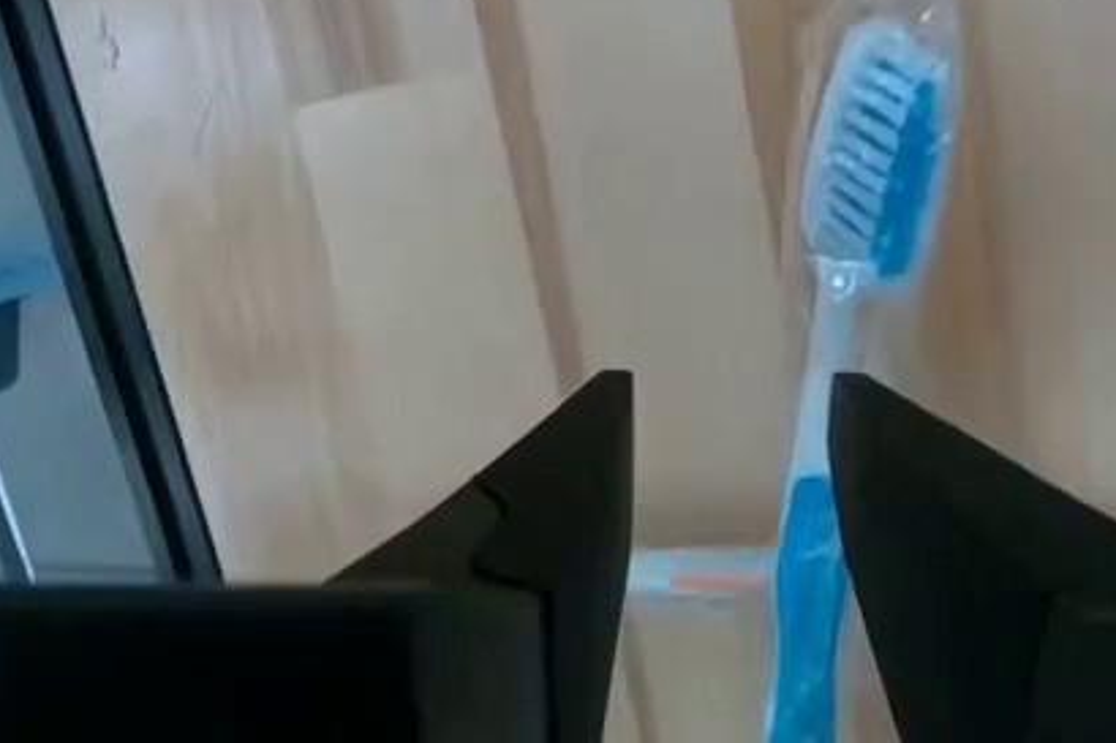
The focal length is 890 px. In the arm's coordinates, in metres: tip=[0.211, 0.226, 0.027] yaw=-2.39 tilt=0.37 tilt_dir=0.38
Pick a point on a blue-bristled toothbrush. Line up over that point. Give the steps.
Blue-bristled toothbrush: pixel (885, 112)
Spot straight below the gripper: (796, 319)
Gap right in the picture ≈ 0.013 m
Gap up in the picture ≈ 0.034 m
Picture right, in the arm's axes = (cos(yaw), sin(yaw)) = (cos(-2.39), sin(-2.39)) = (-0.731, -0.683)
Picture up, in the arm's axes = (-sin(yaw), cos(yaw)) = (0.683, -0.731)
Move = gap right * picture right + gap up * picture up = 0.013 * (-0.731, -0.683) + 0.034 * (0.683, -0.731) = (0.014, -0.034) m
New position = tip + move = (0.211, 0.226) + (0.014, -0.034) = (0.225, 0.192) m
Distance to move = sqrt(0.014^2 + (-0.034)^2) = 0.037 m
Lined up before the move (within 0.02 m)? 0.037 >= 0.02, so no
